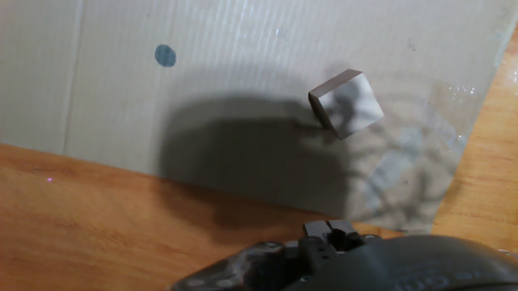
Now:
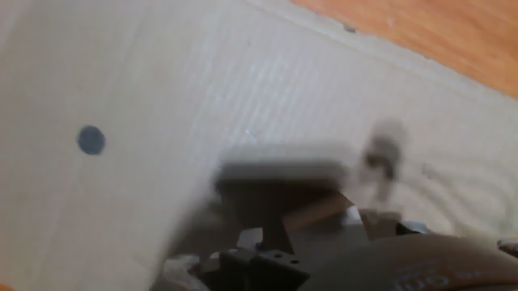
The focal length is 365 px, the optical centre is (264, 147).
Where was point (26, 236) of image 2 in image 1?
[131, 132]
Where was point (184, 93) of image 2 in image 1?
[227, 9]
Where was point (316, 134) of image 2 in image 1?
[327, 27]
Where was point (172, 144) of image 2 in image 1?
[224, 50]
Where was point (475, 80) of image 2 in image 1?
out of view
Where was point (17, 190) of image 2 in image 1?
[118, 100]
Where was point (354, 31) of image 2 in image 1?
out of view
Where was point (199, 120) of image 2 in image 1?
[241, 28]
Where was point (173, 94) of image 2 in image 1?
[219, 11]
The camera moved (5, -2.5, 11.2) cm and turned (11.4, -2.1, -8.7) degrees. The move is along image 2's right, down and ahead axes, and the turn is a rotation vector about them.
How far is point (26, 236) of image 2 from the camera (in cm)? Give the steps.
In image 1: (131, 132)
Lens distortion: small
Corrected for the turn = (131, 132) rotated by (-11.4, 2.1, 8.7) degrees = (143, 186)
Disparity in x = 143 − 26 = 117 px
Pixels from centre = 143 − 264 = -121 px
Depth = (focal length × move right − pixels from centre × move ahead) / disparity = (365 × 5 − (-121) × 11.2) / 117 = (1825 − (-1355.2)) / 117 = 3180.2 / 117 = 27.2 cm
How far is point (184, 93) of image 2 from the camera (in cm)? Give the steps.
In image 1: (227, 9)
Lens distortion: small
Corrected for the turn = (227, 9) rotated by (-11.4, 2.1, 8.7) degrees = (257, 84)
Disparity in x = 257 − 184 = 73 px
Pixels from centre = 257 − 264 = -7 px
Depth = (focal length × move right − pixels from centre × move ahead) / disparity = (365 × 5 − (-7) × 11.2) / 73 = (1825 − (-78.4)) / 73 = 1903.4 / 73 = 26.1 cm
